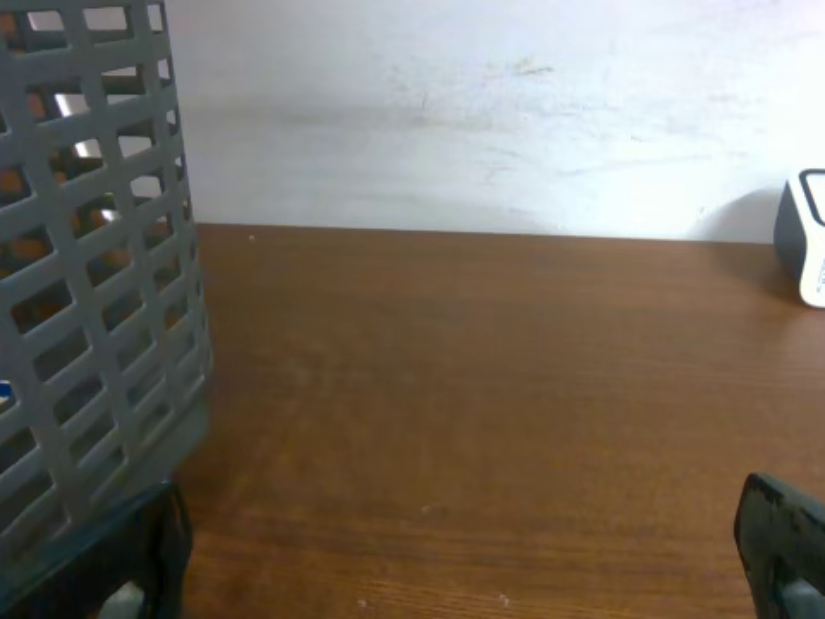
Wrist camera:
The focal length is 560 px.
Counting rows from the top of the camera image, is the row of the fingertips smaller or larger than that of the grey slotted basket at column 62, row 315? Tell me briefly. The row number is larger for the fingertips.
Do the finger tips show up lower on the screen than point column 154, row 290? Yes.
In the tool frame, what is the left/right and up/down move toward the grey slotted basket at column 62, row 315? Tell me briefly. Go 159 mm left and 26 mm down.
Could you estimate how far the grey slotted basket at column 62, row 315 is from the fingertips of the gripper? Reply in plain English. About 204 mm from the grey slotted basket at column 62, row 315.
